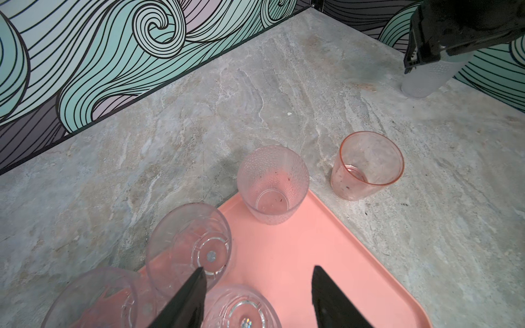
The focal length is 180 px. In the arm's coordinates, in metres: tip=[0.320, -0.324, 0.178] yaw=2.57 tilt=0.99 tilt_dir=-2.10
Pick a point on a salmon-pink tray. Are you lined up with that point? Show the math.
Salmon-pink tray: pixel (276, 253)
Going straight down, the gripper lands at: (268, 276)
Offset right in the picture ≈ 0.012 m
Offset up in the picture ≈ 0.026 m
Picture right, in the arm's axes = (cos(yaw), sin(yaw)) = (cos(2.57), sin(2.57)) = (-0.841, 0.541)
Picture up, in the arm's axes = (-sin(yaw), cos(yaw)) = (-0.541, -0.841)
Move = offset right * picture right + offset up * picture up = 0.012 * (-0.841, 0.541) + 0.026 * (-0.541, -0.841) = (-0.024, -0.015) m
New position = tip + move = (0.320, -0.324) + (-0.024, -0.015) = (0.296, -0.339) m
Distance to move = sqrt((-0.024)^2 + (-0.015)^2) = 0.028 m
Lined up (within 0.02 m)? 0.028 >= 0.02, so no
